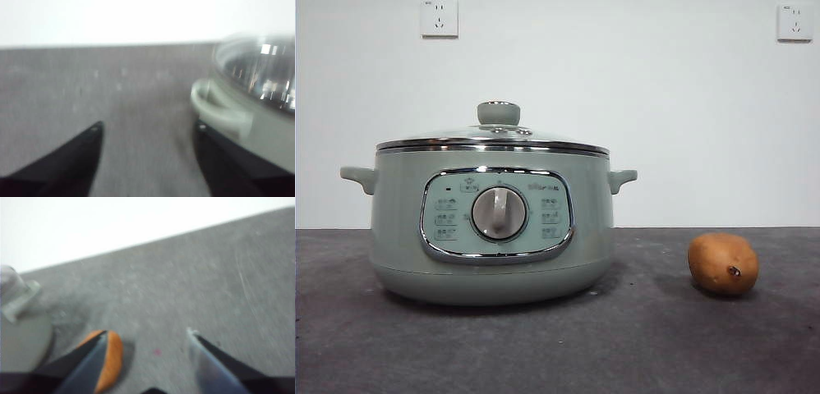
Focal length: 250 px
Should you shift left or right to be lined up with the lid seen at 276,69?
Right.
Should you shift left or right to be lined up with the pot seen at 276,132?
Right.
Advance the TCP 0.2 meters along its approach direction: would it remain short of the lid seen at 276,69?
Yes.
